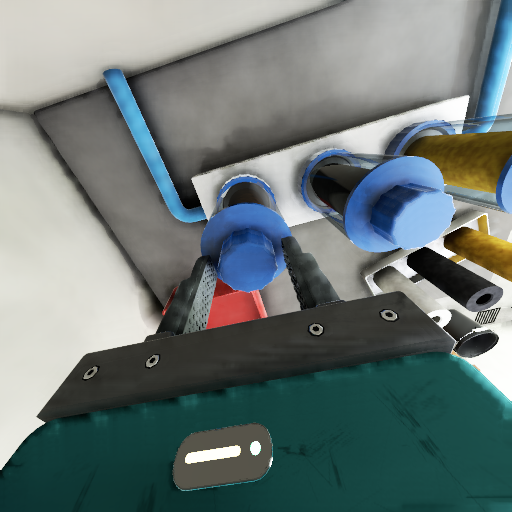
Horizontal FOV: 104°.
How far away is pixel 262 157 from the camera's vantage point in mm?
266

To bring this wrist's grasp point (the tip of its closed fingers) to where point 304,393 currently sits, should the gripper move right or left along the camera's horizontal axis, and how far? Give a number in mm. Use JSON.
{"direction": "right", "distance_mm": 17}

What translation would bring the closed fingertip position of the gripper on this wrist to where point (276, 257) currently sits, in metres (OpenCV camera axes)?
(0.023, 0.000, 0.010)

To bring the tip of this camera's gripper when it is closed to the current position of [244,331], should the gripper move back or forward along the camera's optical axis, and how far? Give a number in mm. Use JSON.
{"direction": "back", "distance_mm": 90}

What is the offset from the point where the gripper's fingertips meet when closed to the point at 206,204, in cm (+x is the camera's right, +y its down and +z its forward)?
(-6.7, -7.8, 14.0)

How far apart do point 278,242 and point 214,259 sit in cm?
5.4

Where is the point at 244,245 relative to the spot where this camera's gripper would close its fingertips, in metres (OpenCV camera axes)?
(-0.001, -0.008, -0.025)

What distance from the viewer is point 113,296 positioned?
329mm

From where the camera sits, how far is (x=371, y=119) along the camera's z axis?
28.4 centimetres

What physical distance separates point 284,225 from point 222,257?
0.055 metres

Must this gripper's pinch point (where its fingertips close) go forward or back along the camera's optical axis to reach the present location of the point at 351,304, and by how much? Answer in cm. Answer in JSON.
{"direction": "back", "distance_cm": 9.1}

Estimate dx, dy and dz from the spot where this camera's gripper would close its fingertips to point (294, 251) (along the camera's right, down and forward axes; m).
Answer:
(0.030, -0.004, -0.029)

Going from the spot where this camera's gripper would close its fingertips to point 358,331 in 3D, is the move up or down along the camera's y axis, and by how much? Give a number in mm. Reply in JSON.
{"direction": "down", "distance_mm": 19}

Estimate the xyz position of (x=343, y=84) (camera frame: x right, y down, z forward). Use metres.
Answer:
(0.117, -0.230, 0.264)

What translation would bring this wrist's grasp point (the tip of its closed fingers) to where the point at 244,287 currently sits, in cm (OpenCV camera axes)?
(-0.2, 2.2, -0.9)

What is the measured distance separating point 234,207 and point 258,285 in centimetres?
6.0

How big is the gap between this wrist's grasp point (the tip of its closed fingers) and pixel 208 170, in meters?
0.215

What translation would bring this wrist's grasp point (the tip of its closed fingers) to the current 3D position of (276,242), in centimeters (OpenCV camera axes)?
(2.2, -1.2, 0.3)

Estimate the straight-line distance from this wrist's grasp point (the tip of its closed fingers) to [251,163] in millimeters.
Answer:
172

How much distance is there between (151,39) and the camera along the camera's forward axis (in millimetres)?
197
